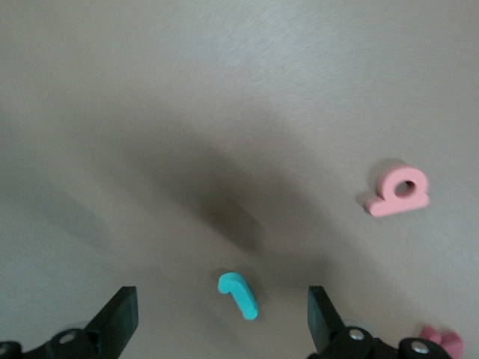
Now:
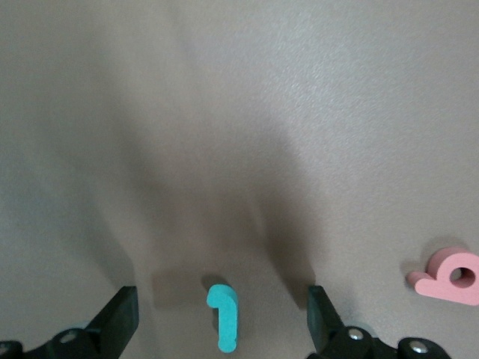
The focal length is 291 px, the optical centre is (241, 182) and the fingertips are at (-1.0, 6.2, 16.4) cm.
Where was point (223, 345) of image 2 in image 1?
[247, 315]
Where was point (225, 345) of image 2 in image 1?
[248, 314]
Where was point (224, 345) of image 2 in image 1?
[247, 314]
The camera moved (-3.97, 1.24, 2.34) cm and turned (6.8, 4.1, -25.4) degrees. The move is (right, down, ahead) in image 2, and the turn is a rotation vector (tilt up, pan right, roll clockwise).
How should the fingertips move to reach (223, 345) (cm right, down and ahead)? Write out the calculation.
Match in image 1: (247, 315)
Lens distortion: small
Corrected for the turn = (247, 315) rotated by (-6.8, -4.1, 25.4) degrees = (157, 344)
Disparity in x = 157 − 223 = -66 px
Pixels from centre = 157 − 241 = -84 px
Depth = (focal length × move right − pixels from centre × move ahead) ÷ disparity = (291 × (-3.97) − (-84) × 2.34) ÷ (-66) = (-1155.27 − (-196.56)) ÷ (-66) = -958.71 ÷ (-66) = 14.5 cm
Right of the camera = (x − centre x) × depth ÷ focal length = (223 − 241) × 14.5 ÷ 291 = -0.9 cm
Down from the camera = (y − centre y) × depth ÷ focal length = (345 − 182) × 14.5 ÷ 291 = 8.1 cm
Offset = (right, down, depth) − fingertips = (-0.9, 8.1, 14.5) − (-1.0, 6.2, 16.4) = (0.1, 1.9, -1.9) cm
Would closing now pinch that exact spot? no
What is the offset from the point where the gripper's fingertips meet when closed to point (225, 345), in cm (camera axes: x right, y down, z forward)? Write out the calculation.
Match in image 1: (248, 314)
Lens distortion: small
Corrected for the turn = (248, 314) rotated by (-6.8, -4.1, 25.4) degrees = (158, 343)
Disparity in x = 158 − 225 = -67 px
Pixels from centre = 158 − 241 = -83 px
Depth = (focal length × move right − pixels from centre × move ahead) ÷ disparity = (291 × (-3.97) − (-83) × 2.34) ÷ (-67) = (-1155.27 − (-194.22)) ÷ (-67) = -961.05 ÷ (-67) = 14.3 cm
Right of the camera = (x − centre x) × depth ÷ focal length = (225 − 241) × 14.3 ÷ 291 = -0.8 cm
Down from the camera = (y − centre y) × depth ÷ focal length = (345 − 182) × 14.3 ÷ 291 = 8.0 cm
Offset = (right, down, depth) − fingertips = (-0.8, 8.0, 14.3) − (-1.0, 6.2, 16.4) = (0.2, 1.8, -2.1) cm
Would closing now pinch that exact spot? maybe
